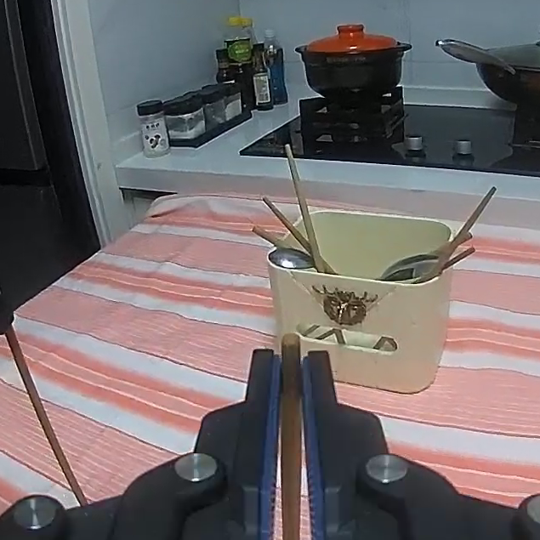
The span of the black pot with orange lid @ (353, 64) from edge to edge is 8.0 inches.
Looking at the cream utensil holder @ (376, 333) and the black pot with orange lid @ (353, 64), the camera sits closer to the cream utensil holder.
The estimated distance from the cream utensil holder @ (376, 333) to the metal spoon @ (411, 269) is 2.6 inches.
